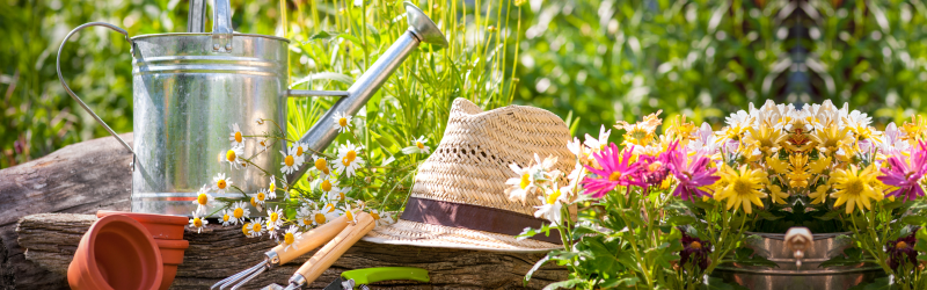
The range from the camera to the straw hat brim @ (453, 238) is 1.18 m.
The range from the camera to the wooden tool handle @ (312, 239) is 1.17 m.
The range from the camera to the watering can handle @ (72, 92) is 1.29 m.
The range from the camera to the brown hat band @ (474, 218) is 1.20 m.
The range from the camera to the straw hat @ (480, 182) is 1.21 m.
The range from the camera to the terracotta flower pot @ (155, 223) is 1.20 m.
